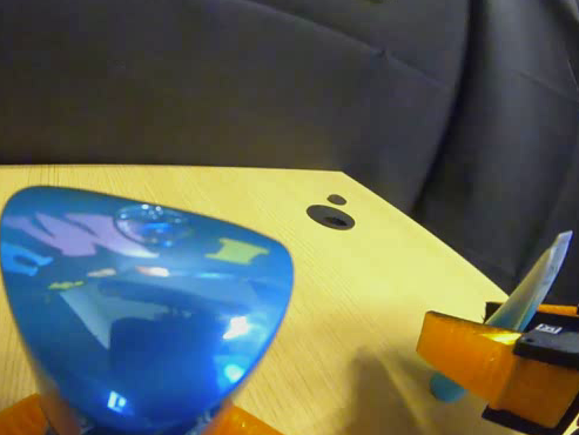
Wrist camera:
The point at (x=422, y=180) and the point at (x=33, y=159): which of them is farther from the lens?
the point at (x=422, y=180)
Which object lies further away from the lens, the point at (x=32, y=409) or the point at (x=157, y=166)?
the point at (x=157, y=166)
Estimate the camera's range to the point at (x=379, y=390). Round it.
8 in
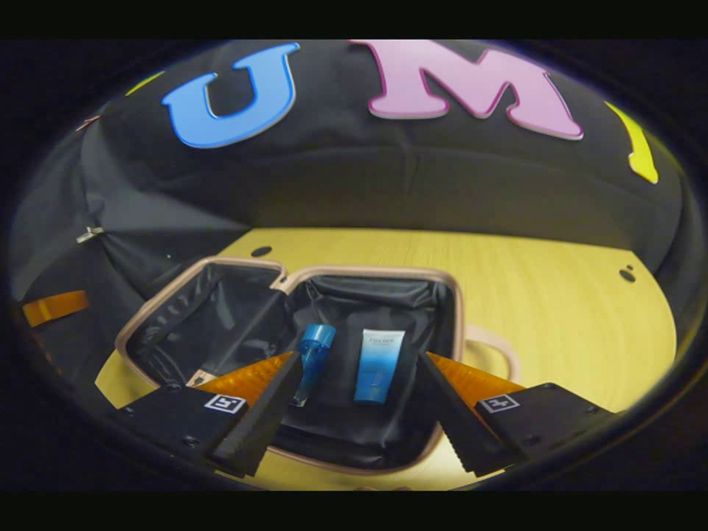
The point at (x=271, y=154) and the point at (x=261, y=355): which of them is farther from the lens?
the point at (x=271, y=154)
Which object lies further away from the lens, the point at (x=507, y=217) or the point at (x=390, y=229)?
the point at (x=390, y=229)
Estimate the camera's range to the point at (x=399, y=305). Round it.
12 in
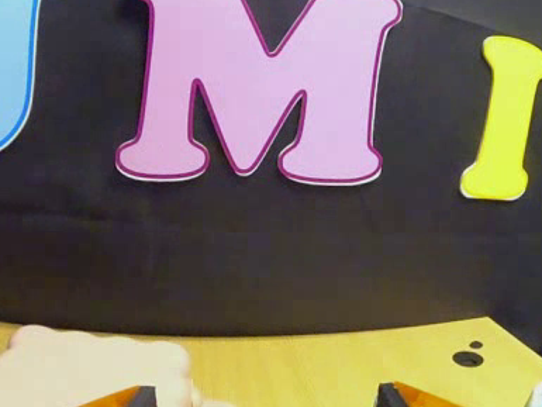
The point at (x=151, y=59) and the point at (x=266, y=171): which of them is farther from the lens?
the point at (x=266, y=171)
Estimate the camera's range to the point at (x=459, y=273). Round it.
29 in
